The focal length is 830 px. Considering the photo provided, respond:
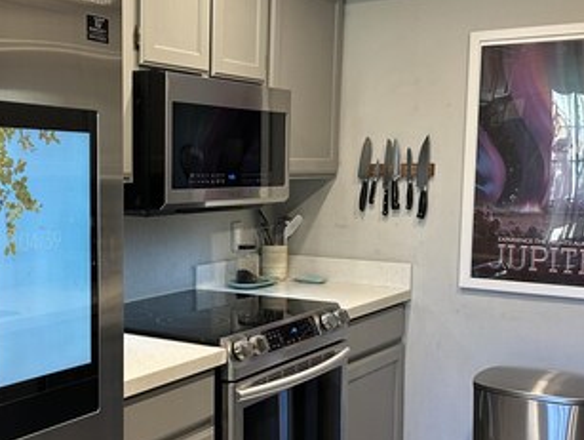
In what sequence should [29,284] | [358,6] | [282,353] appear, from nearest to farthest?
1. [29,284]
2. [282,353]
3. [358,6]

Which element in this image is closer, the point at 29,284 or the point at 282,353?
the point at 29,284

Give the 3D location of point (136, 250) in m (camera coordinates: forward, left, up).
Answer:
(3.05, 0.58, -0.11)

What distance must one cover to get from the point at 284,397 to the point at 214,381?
16.2 inches

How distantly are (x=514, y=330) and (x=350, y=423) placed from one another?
2.55 ft

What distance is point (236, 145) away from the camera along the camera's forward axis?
2.89 meters

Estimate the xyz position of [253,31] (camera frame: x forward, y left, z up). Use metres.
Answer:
(3.09, 0.14, 0.69)

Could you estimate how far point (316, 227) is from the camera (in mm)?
3870

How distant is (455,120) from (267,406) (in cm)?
155

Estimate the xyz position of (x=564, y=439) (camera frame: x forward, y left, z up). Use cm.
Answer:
(305, -93, -76)

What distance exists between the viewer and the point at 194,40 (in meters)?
2.75

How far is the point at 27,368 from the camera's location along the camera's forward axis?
157 cm

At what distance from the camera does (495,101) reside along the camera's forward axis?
3468 mm

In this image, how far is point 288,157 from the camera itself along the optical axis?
323 cm

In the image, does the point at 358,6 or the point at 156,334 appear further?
the point at 358,6

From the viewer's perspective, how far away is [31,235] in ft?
5.13

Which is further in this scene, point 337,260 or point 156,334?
point 337,260

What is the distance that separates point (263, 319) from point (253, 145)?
2.14ft

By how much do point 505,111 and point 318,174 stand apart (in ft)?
2.53

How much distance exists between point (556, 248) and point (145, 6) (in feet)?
6.08

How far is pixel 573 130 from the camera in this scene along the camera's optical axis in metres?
3.36

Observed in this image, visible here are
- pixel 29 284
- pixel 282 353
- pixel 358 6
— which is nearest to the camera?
pixel 29 284

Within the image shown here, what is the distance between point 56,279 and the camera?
1.62 metres
